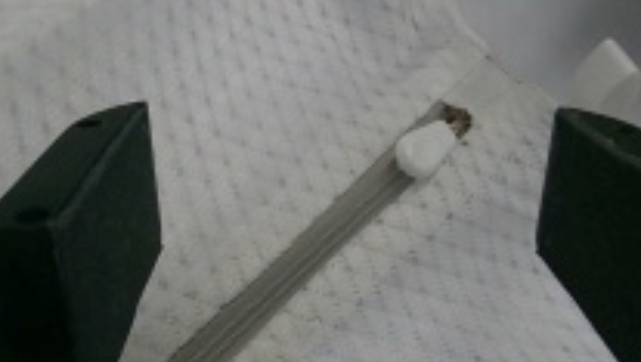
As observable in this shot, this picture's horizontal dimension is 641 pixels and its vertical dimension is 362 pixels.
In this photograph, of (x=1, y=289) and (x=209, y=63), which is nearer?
(x=1, y=289)

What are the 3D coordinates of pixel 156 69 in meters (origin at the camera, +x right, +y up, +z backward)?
(-0.040, 0.027, -0.163)

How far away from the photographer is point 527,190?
0.18 metres

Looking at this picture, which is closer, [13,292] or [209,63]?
[13,292]

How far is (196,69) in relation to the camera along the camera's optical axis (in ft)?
0.55

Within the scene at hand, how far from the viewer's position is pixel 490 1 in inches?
8.28

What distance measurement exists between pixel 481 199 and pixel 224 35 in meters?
0.08

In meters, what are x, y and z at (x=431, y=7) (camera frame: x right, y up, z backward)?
(0.033, 0.052, -0.200)

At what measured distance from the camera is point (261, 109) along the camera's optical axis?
0.17 m

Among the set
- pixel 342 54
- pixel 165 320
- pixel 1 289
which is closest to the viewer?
pixel 1 289

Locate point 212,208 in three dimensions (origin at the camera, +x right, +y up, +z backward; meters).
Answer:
(-0.025, -0.006, -0.156)

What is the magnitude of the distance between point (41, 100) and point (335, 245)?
76 millimetres

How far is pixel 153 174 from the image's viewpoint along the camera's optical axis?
116mm

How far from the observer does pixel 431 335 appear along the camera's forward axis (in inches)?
6.32

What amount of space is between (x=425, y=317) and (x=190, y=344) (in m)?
0.06

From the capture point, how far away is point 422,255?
16.7 centimetres

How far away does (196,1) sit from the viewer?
175 millimetres

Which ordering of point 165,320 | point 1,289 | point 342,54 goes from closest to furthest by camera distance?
point 1,289 < point 165,320 < point 342,54

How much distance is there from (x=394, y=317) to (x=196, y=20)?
90mm

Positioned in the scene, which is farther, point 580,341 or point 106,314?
point 580,341

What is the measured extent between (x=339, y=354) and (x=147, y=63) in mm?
83

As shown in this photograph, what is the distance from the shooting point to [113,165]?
0.09 m
